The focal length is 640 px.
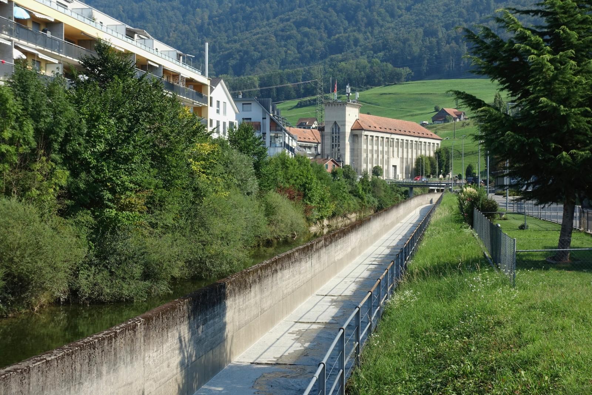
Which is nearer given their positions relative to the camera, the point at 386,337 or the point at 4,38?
the point at 386,337

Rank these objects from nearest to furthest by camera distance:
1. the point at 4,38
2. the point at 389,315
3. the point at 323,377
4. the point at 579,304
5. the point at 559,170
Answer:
the point at 323,377, the point at 579,304, the point at 389,315, the point at 559,170, the point at 4,38

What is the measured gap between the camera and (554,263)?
2003 cm

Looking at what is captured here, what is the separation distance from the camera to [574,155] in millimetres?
20125

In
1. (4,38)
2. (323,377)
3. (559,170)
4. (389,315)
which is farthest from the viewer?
(4,38)

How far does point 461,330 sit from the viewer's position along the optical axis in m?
11.8

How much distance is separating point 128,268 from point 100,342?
18.1m

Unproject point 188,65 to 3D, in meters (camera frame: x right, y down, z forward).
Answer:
(-10.66, -13.10, 63.56)

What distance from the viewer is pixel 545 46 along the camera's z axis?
21047 mm

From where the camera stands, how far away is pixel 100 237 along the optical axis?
28094mm

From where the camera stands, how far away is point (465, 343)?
1108 cm

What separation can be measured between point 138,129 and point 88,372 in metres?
24.3

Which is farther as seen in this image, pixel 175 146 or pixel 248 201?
pixel 248 201

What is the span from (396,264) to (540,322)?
9643 mm

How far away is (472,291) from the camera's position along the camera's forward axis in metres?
14.6

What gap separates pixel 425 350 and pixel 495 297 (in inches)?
116

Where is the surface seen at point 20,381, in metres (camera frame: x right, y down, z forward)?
(-3.65, 2.43, 8.48)

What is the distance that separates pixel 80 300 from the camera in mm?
26156

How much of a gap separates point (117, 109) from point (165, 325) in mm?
21641

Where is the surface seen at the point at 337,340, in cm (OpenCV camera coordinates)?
(61, 209, 941)

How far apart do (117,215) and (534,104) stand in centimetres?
1834

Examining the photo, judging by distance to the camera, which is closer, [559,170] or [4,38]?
[559,170]

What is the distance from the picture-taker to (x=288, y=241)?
5531 cm
